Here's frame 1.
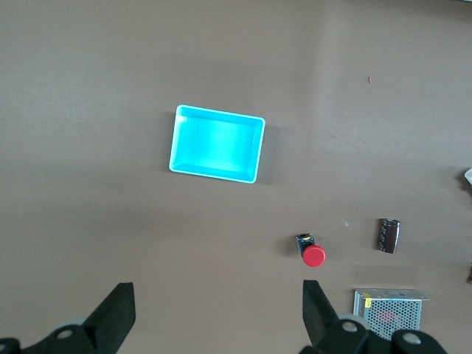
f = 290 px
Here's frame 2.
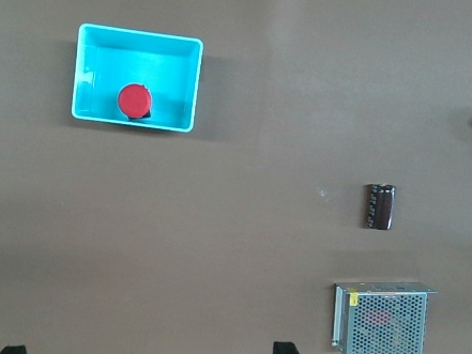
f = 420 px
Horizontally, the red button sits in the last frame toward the left.
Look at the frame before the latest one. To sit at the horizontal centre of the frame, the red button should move left.
